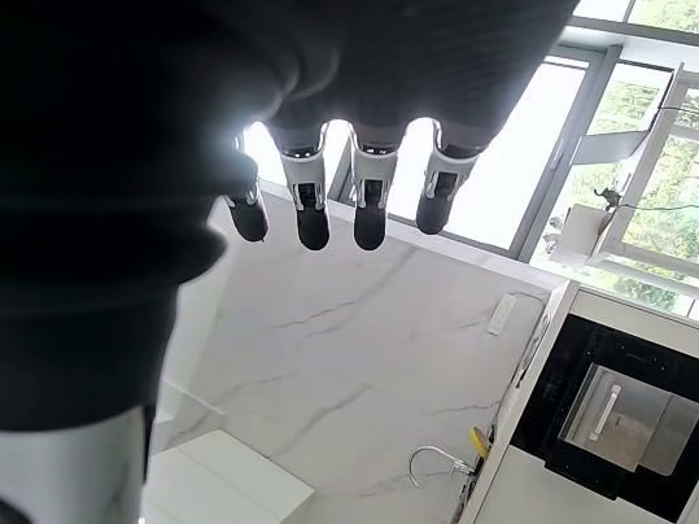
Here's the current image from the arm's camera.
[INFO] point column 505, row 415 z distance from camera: 1575 millimetres
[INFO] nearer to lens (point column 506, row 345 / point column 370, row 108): point column 370, row 108
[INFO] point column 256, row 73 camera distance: 52 millimetres
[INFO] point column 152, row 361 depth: 56 millimetres
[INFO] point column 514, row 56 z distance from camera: 65 millimetres
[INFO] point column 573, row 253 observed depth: 1824 millimetres
